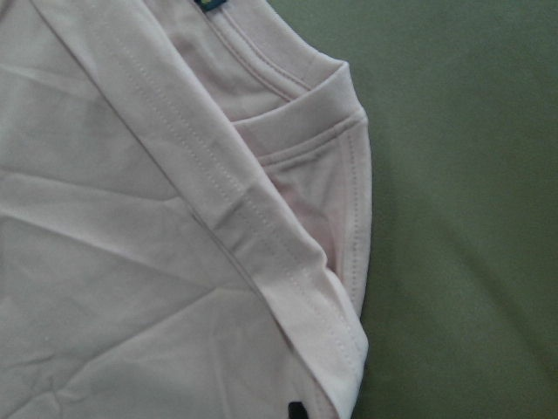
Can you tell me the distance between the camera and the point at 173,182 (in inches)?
6.48

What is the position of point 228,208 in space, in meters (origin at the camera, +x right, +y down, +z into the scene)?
(-0.021, 0.000, 0.163)

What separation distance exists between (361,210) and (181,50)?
0.099 meters

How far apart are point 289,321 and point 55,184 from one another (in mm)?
111

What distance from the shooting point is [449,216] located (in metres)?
0.160

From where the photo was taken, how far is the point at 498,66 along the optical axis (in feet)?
0.526

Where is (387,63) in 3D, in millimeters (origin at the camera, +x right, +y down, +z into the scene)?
(43, -58, 163)

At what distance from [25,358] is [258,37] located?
0.163 m

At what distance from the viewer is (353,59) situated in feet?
0.538

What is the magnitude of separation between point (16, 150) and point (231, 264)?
102 millimetres

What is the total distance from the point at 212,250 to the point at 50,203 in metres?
0.070

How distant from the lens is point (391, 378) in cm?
16.0

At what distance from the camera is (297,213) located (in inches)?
6.44

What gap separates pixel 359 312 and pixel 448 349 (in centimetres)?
3.8

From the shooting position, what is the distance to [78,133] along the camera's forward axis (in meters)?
0.167

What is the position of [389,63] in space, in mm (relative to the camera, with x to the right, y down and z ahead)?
(44, -58, 163)

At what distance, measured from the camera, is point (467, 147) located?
6.30 inches

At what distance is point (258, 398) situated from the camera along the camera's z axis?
0.162 m
